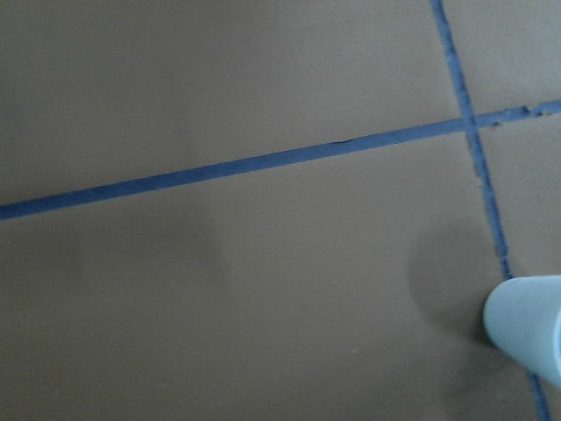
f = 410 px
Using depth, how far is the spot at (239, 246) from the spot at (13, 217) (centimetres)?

15.9cm.

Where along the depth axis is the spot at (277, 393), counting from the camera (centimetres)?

29.1cm.

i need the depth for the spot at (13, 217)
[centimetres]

28.5cm.

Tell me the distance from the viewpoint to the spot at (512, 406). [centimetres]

30.2cm.

